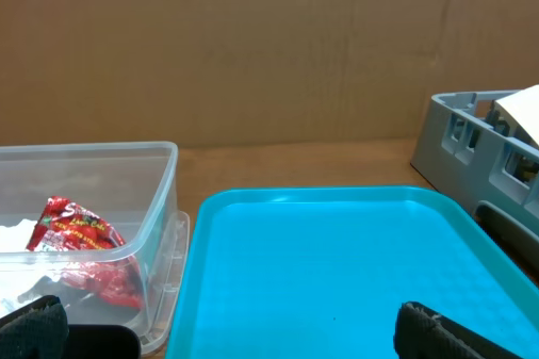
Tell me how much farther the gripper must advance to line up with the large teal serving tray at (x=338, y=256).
Approx. 218 mm
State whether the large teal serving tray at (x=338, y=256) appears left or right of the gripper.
Right
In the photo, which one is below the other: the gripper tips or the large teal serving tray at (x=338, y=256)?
The gripper tips
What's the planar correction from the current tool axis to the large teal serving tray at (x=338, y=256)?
Right by 108 mm and down by 141 mm
